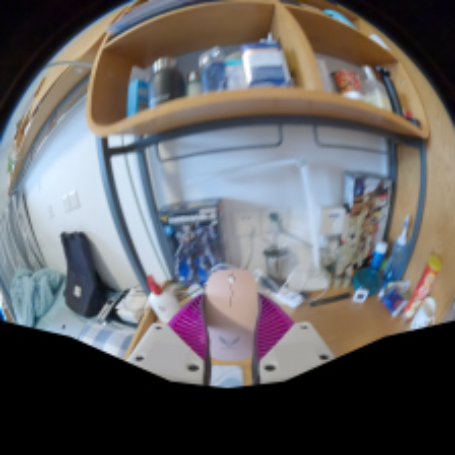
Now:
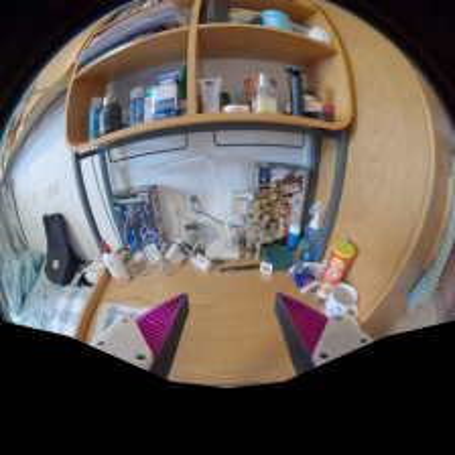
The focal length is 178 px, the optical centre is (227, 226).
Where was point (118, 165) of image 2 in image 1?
[166, 169]
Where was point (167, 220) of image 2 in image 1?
[235, 245]
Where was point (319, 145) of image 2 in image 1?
[396, 153]
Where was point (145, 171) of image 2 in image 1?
[206, 180]
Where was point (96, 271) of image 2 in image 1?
[134, 309]
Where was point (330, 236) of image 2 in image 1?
[413, 251]
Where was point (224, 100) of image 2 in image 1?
hidden
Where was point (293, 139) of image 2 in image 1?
[373, 145]
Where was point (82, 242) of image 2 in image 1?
[112, 269]
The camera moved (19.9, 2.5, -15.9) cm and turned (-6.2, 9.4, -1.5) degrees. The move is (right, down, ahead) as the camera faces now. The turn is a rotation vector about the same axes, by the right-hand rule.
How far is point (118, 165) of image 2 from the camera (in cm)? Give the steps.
Same point in image 1: (166, 169)
Lens distortion: too large to triangulate
Depth: about 64.2 cm
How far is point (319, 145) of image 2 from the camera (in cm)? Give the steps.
Same point in image 1: (396, 153)
Lens distortion: too large to triangulate
Depth: about 58.9 cm
